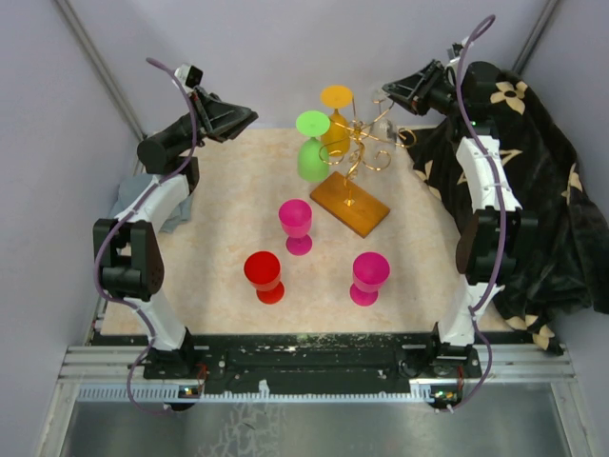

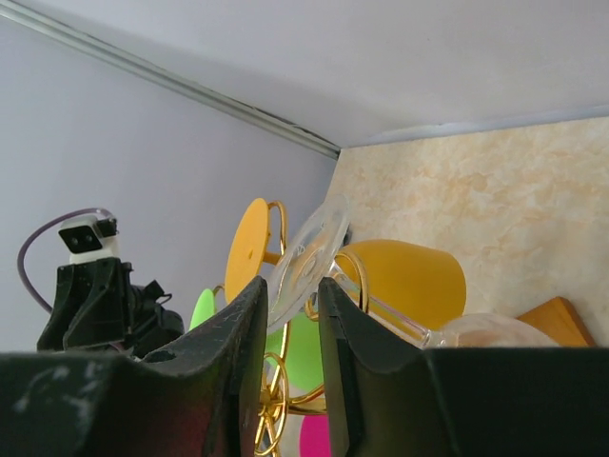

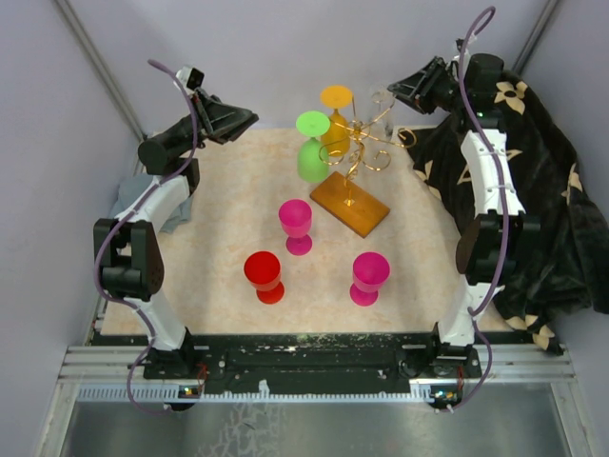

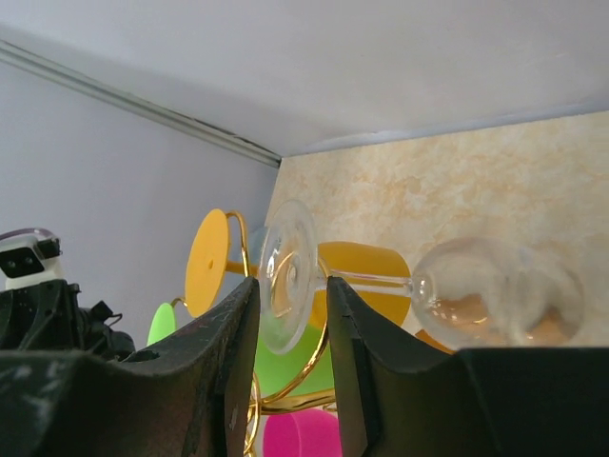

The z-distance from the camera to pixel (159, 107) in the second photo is 82.9 centimeters.
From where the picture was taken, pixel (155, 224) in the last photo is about 88.0 centimeters away.
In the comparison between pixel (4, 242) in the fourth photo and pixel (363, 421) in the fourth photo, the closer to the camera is pixel (363, 421) in the fourth photo.
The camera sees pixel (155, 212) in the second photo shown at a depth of 85.9 centimeters.
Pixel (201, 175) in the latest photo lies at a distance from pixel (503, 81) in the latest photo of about 69.8 centimeters.
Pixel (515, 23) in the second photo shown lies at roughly 34.6 centimeters from the camera.
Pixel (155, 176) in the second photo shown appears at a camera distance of 84.7 centimeters.
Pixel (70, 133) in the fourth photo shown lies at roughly 77.1 centimeters from the camera.
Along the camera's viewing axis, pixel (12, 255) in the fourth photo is 42.1 centimeters out.
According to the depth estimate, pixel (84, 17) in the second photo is 66.7 centimeters from the camera.
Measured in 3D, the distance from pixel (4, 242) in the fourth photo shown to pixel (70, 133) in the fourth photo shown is 42.6 centimeters.
